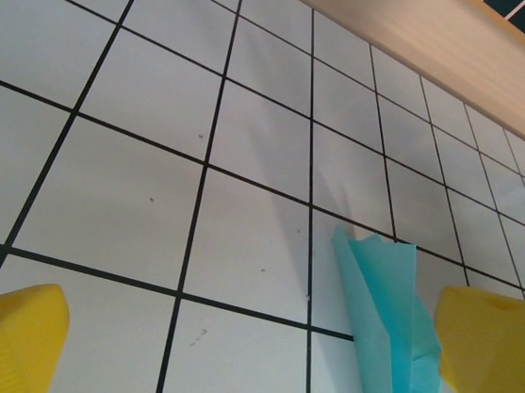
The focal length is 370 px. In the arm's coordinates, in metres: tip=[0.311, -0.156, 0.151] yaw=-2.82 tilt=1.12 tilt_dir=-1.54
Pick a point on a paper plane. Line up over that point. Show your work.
Paper plane: at (383, 309)
Where the gripper would land: (112, 359)
Gap right in the image ≈ 0.182 m
Gap up in the image ≈ 0.041 m
Image right, in the arm's axes = (cos(yaw), sin(yaw)) = (cos(-2.82), sin(-2.82)) = (-0.949, -0.316)
Image up, in the arm's axes = (-sin(yaw), cos(yaw)) = (0.316, -0.949)
Move = gap right · image right + gap up · image up = 0.182 · (-0.949, -0.316) + 0.041 · (0.316, -0.949) = (-0.160, -0.096) m
New position = tip + move = (0.311, -0.156) + (-0.160, -0.096) = (0.151, -0.252) m
Distance to move = √((-0.160)² + (-0.096)²) = 0.187 m
Lined up before moving (within 0.02 m)? 0.187 ≥ 0.02, so no
